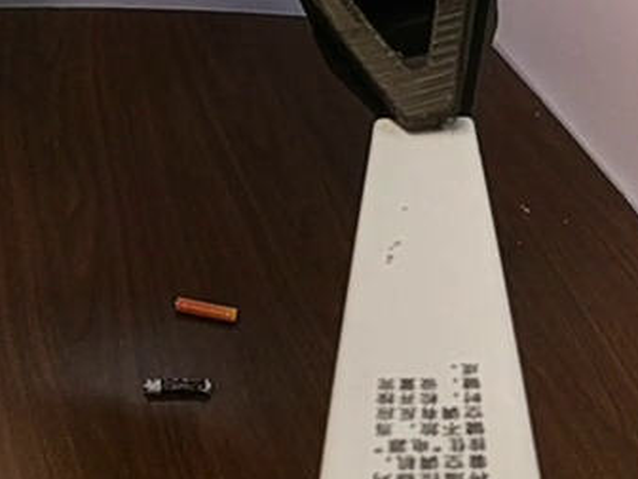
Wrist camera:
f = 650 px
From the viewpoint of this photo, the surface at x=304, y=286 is 50 centimeters away.
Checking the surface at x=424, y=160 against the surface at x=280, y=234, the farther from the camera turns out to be the surface at x=280, y=234.
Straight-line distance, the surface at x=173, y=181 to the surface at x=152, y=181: 2 centimeters.
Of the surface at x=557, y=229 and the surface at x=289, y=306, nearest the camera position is the surface at x=289, y=306.
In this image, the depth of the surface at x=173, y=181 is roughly 53 centimeters.
